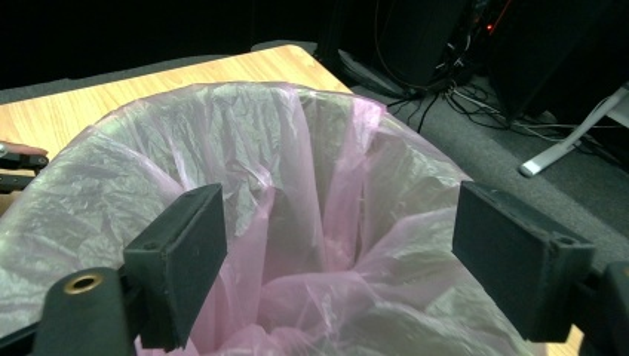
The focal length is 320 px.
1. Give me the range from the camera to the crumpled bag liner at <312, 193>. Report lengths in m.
0.20 meters
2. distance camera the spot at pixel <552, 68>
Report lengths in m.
1.32 meters
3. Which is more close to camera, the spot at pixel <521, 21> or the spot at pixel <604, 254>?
the spot at pixel <604, 254>
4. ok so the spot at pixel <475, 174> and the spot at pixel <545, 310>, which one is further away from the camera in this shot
the spot at pixel <475, 174>
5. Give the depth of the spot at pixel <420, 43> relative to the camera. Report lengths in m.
1.47 meters
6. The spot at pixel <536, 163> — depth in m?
1.52 meters
